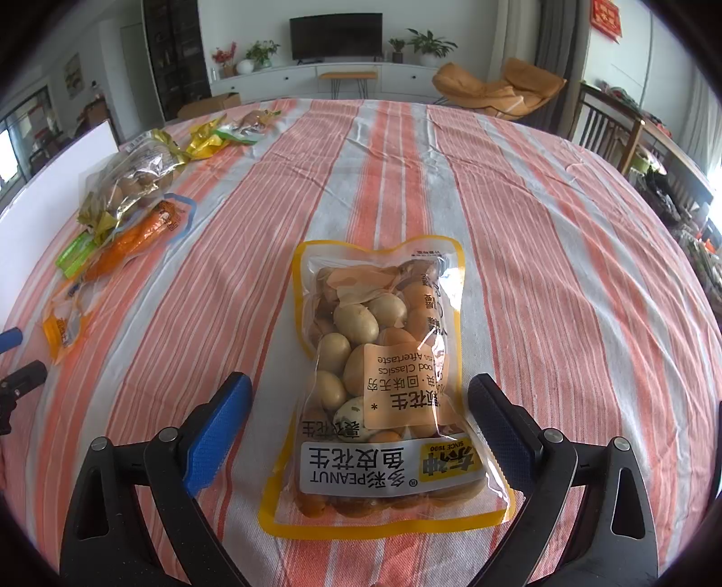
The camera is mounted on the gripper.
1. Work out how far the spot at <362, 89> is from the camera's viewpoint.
196 cm
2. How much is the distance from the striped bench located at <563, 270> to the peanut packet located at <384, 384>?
16 cm
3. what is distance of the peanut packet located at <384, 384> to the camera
9 cm
